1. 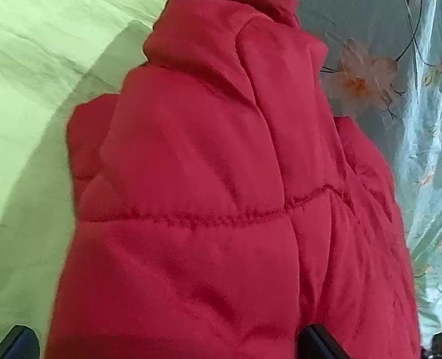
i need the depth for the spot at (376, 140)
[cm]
40.2 cm
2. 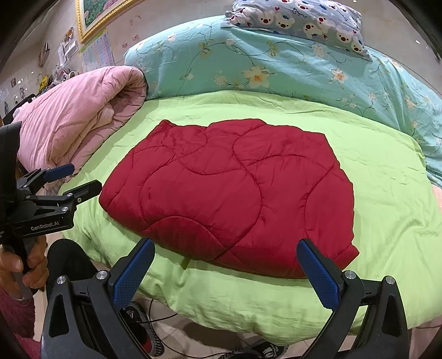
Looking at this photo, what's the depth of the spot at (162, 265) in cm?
28.0 cm
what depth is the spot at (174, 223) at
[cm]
24.0 cm
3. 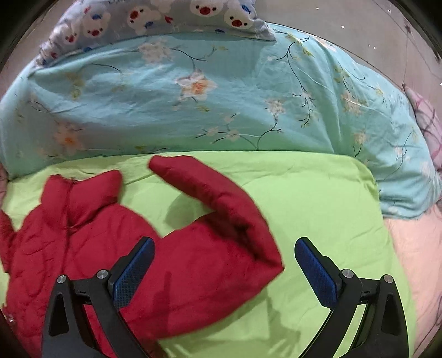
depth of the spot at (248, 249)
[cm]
16.1 cm
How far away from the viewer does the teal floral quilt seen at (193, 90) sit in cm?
28.0 cm
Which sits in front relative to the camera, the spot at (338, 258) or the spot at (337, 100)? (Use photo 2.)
The spot at (338, 258)
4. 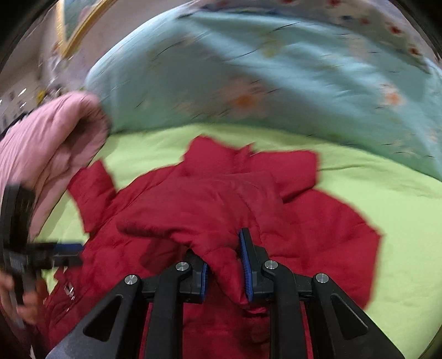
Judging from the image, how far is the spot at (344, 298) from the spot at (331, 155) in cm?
30.3 cm
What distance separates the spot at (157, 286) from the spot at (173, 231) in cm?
4.5 cm
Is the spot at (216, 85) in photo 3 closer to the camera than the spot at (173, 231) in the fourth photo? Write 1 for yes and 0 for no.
0
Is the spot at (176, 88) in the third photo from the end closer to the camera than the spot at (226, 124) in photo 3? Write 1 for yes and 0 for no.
0
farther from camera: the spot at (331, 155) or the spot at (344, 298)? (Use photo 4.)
The spot at (331, 155)
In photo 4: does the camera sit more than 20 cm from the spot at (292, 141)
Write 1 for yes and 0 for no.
1
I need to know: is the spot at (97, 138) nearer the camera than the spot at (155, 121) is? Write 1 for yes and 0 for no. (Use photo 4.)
0
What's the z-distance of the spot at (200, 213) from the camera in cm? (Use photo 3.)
28.0 cm
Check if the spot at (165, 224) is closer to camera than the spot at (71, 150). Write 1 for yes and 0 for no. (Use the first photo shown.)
1
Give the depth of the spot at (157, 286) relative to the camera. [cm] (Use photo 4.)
6.6 cm
